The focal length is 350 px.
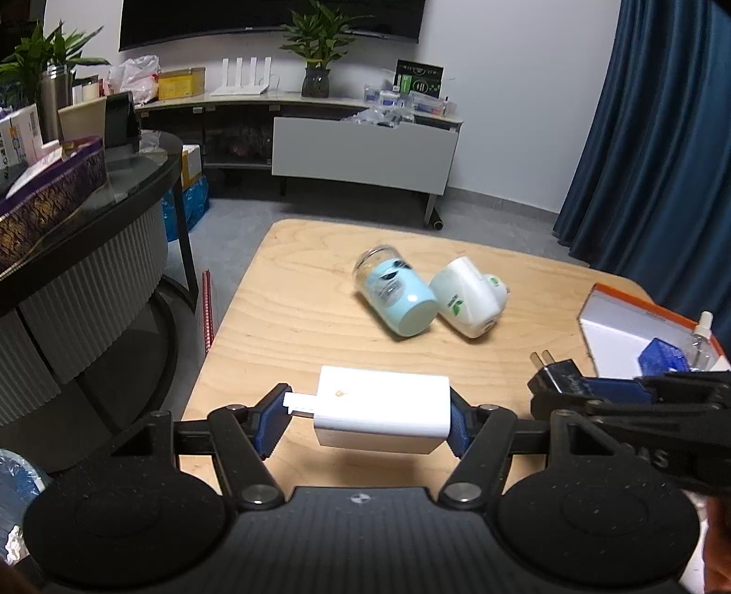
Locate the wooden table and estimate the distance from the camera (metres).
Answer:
[281,320], 0.241 metres

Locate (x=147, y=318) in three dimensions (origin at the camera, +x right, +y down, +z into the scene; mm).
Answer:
(-468, 40, 635)

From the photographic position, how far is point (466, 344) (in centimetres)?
24.8

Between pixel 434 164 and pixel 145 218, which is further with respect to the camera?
pixel 434 164

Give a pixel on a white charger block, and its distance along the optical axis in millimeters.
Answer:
[381, 408], 113 millimeters

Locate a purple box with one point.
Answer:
(46, 200)

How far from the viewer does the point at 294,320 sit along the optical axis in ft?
0.797

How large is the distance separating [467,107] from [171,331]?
1224 millimetres

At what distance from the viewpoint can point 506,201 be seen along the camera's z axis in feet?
4.520

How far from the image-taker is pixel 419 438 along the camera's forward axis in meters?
0.111

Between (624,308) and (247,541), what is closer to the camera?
(247,541)

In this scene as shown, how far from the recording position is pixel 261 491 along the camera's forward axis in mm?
58

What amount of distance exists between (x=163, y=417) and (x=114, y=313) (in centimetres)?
35.8

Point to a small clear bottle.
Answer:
(700, 343)

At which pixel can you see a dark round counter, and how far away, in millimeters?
(87, 236), 222 millimeters

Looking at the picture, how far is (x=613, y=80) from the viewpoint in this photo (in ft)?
2.806

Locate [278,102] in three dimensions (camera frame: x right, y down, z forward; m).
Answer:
(-0.263, -0.591, 0.905)

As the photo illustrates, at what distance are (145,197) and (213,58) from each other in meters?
1.124

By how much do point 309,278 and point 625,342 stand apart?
1.039 feet

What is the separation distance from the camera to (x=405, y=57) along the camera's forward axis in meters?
1.029

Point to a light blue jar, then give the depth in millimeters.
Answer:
(397, 292), 226 millimeters

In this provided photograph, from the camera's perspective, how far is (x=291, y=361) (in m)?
0.214

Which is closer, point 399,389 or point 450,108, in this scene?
point 399,389
